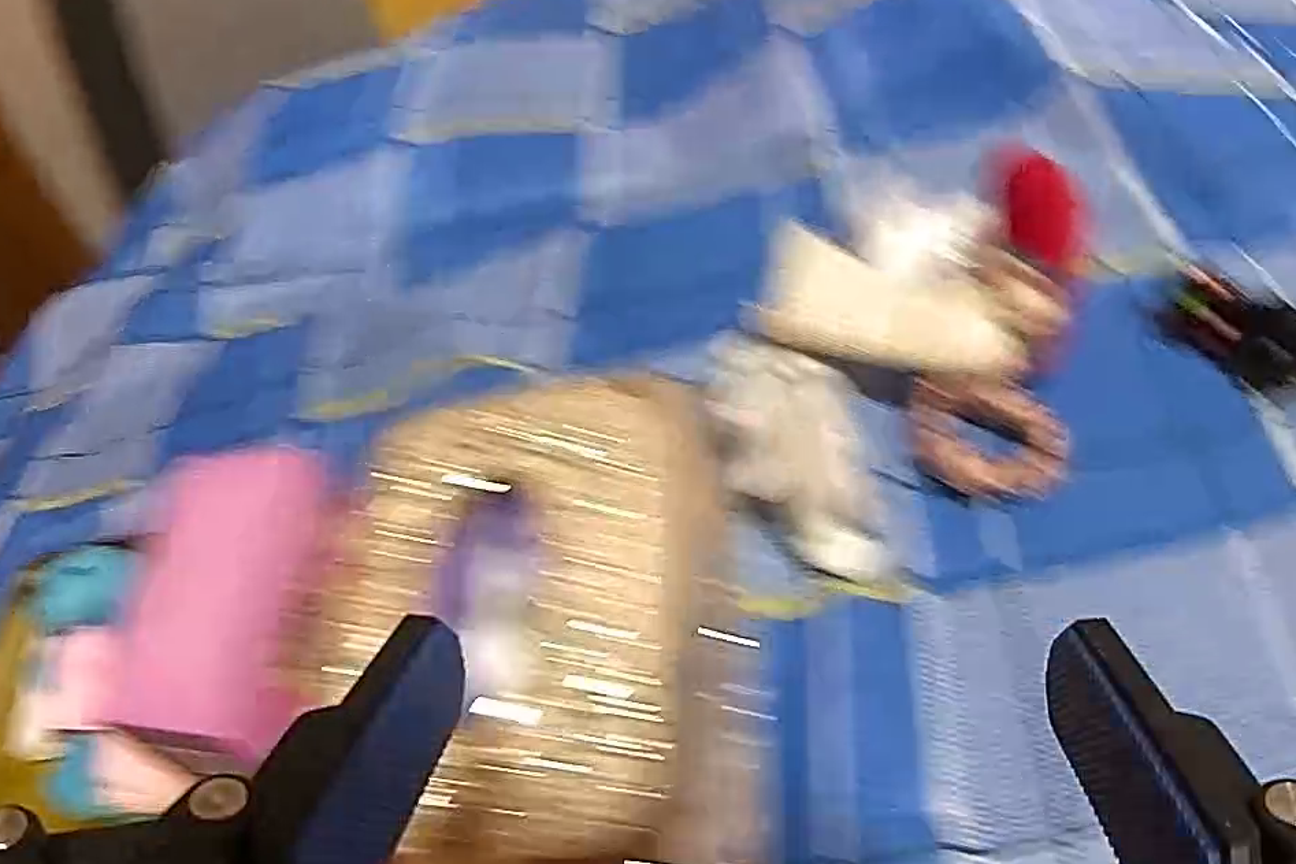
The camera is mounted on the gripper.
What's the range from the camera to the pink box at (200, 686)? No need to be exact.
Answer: Roughly 190 millimeters
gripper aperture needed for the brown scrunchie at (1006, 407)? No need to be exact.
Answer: Roughly 68 millimeters
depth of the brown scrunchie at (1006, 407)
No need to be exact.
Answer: Roughly 353 millimeters
